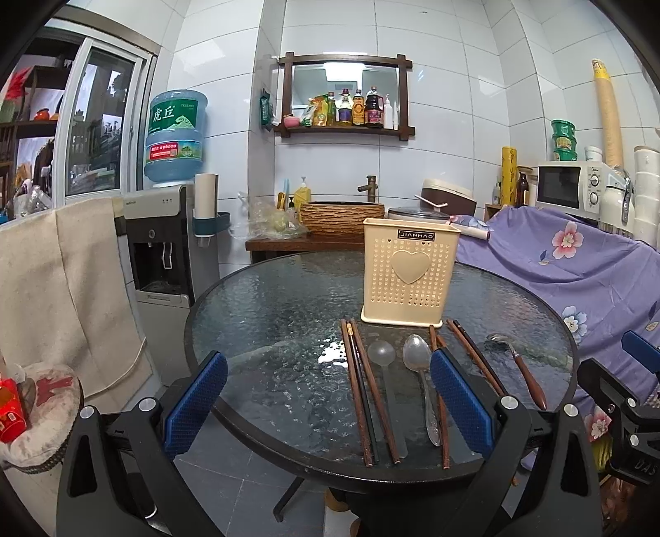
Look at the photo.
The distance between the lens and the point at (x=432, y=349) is 31 centimeters.
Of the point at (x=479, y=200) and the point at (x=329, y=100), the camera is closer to the point at (x=329, y=100).
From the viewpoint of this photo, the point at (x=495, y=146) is 118 centimeters away.
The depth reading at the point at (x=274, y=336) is 35 centimeters.
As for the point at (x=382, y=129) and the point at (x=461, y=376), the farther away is the point at (x=382, y=129).
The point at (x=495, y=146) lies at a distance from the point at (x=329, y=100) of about 105 centimeters.
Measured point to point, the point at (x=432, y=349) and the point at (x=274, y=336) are 22 centimeters apart.
